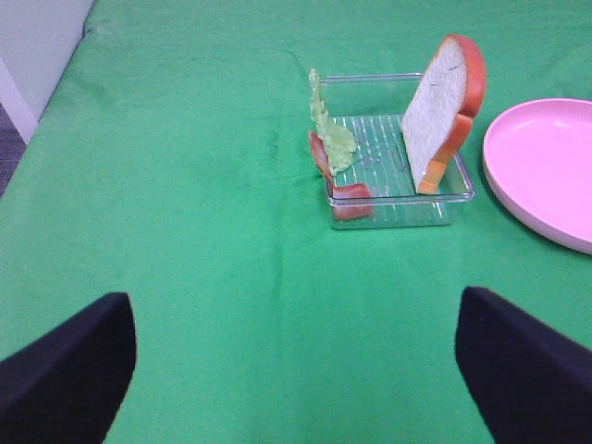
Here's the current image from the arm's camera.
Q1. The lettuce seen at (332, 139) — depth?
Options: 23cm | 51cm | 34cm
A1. 51cm

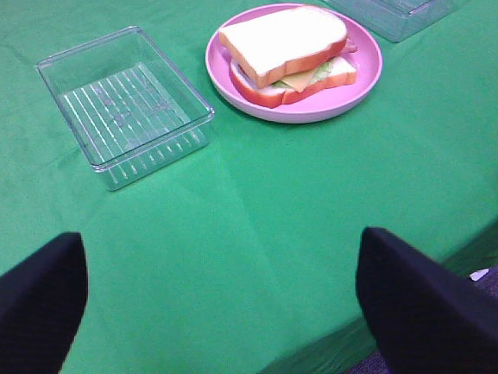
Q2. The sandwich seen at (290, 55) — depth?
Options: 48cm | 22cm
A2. 48cm

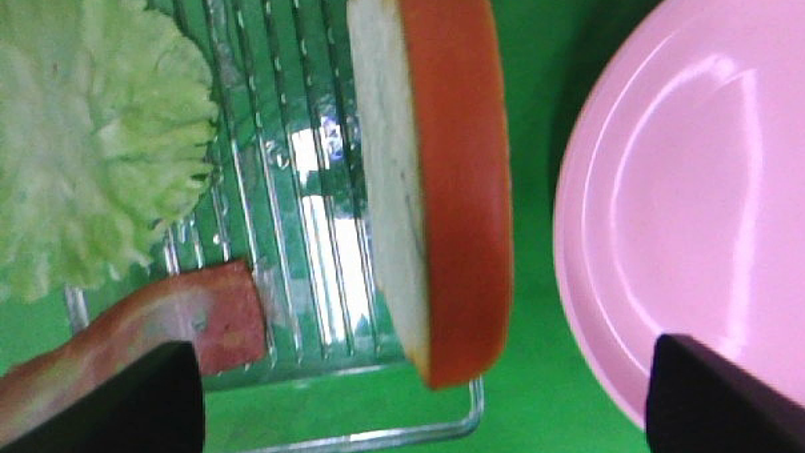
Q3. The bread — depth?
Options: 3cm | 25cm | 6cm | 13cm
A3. 13cm

